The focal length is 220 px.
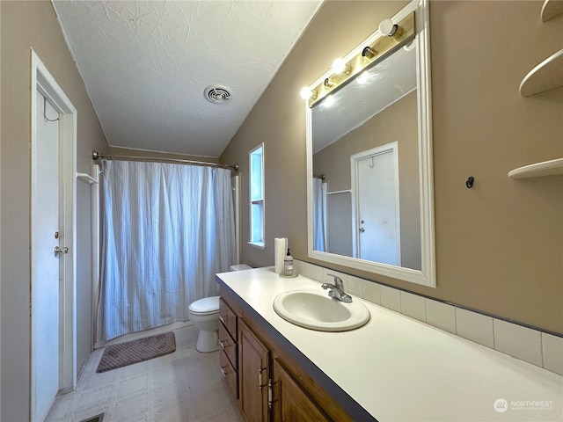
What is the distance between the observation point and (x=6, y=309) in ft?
2.73

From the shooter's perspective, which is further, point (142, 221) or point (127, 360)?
point (142, 221)

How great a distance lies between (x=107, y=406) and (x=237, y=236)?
175 cm

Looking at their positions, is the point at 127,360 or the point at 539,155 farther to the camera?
the point at 127,360

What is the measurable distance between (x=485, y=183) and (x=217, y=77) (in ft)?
6.60

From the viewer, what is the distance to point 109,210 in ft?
7.16

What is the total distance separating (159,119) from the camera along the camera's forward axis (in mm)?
2361

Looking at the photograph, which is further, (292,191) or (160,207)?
(160,207)

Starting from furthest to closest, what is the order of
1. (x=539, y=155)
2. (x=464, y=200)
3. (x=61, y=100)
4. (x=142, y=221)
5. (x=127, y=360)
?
(x=142, y=221) → (x=127, y=360) → (x=61, y=100) → (x=464, y=200) → (x=539, y=155)

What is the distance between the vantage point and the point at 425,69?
2.79 feet

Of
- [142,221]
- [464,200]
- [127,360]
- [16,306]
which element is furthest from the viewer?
[142,221]

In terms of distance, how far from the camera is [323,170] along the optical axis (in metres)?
1.41

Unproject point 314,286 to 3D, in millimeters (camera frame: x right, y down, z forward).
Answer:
(202, 461, 1344)

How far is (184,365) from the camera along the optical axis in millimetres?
1843

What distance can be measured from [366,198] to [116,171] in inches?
94.8

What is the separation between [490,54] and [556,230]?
0.56 meters

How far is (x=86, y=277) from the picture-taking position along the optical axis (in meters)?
1.89

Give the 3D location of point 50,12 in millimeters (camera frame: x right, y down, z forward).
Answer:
(-1286, -1105, 1221)

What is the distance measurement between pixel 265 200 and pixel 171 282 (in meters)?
1.41

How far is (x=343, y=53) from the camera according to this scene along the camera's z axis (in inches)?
49.4

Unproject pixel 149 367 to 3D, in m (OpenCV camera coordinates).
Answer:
(-1.09, 1.30, 1.81)

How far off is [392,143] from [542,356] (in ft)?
2.79
